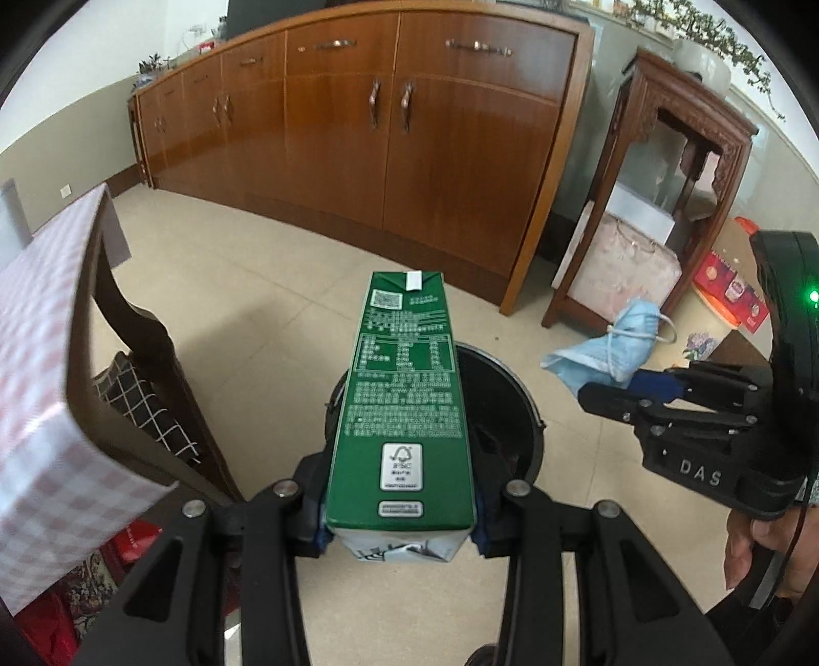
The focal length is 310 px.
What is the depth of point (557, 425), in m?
0.61
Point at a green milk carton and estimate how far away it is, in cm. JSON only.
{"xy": [399, 491], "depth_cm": 7.4}
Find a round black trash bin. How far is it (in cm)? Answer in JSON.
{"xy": [504, 419], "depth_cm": 40.5}
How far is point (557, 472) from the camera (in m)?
0.54
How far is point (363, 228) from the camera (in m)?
0.90
